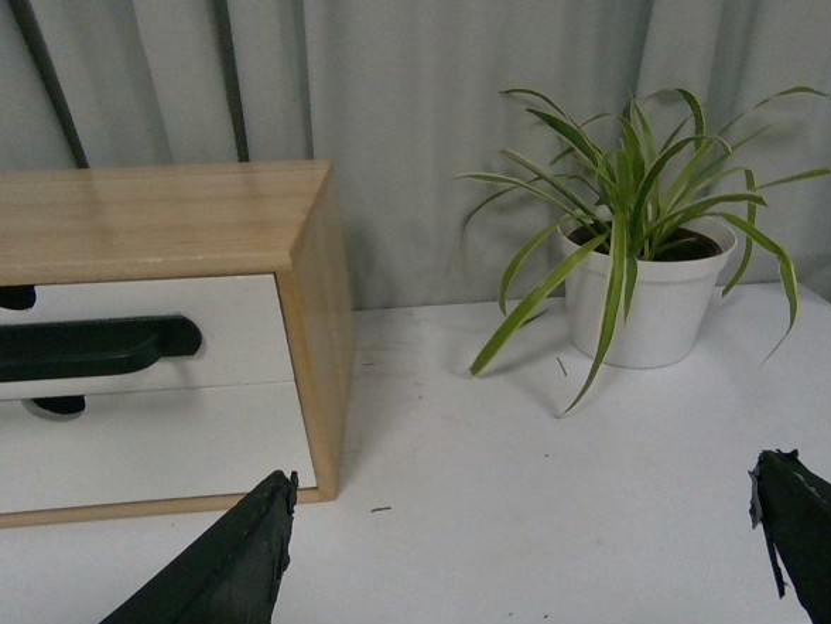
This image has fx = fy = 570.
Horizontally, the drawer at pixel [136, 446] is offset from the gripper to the left.
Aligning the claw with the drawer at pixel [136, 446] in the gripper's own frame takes 24 cm left and 19 cm down.
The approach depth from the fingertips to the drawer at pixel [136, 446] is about 24 cm.
